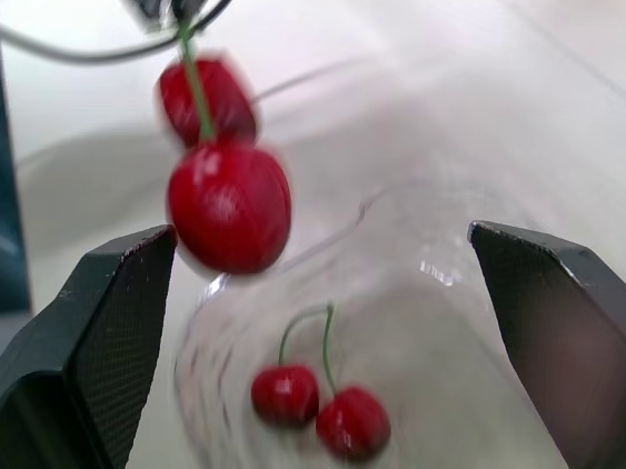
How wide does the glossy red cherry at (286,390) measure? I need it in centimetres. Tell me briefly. About 3.1cm across.
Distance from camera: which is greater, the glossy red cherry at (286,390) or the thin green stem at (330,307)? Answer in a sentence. The thin green stem is further.
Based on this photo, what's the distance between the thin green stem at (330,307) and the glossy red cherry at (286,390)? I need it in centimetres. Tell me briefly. ~5.0cm
